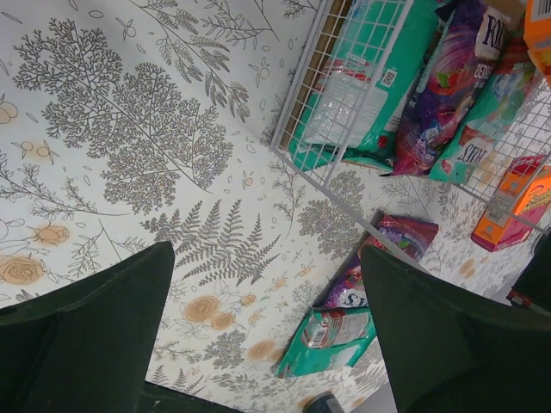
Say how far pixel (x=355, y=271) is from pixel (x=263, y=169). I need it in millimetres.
208 millimeters.
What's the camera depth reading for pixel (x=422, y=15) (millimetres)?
242 millimeters.
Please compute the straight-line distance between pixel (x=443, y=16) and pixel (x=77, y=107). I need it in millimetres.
267 millimeters.
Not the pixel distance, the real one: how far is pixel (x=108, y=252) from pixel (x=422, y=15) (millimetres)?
306 millimeters.
